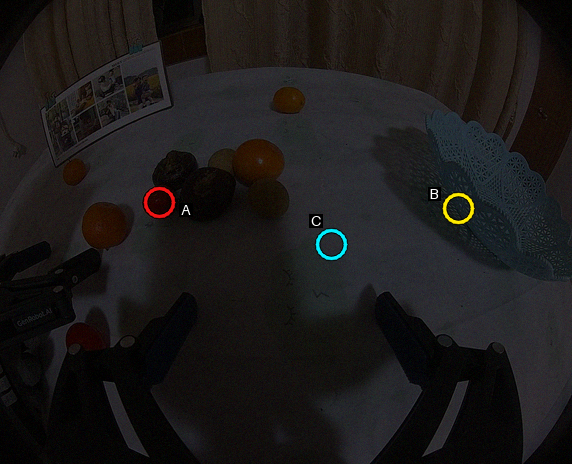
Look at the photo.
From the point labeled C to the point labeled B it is 109 millimetres.
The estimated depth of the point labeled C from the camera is 134 millimetres.
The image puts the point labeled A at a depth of 137 millimetres.
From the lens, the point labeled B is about 130 millimetres away.
